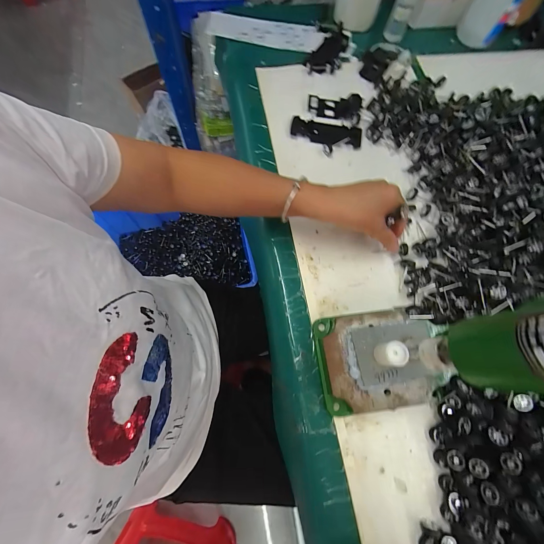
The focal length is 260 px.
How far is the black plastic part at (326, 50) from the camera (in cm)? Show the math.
Edges: (341, 23), (320, 74)
Physical size ≈ 11.1 cm
Apparent size = √((341 − 320)² + (74 − 23)²) = 55 px
Depth = focal length × physical size ÷ apparent size = 260 × 11.1 ÷ 55 = 52.5 cm
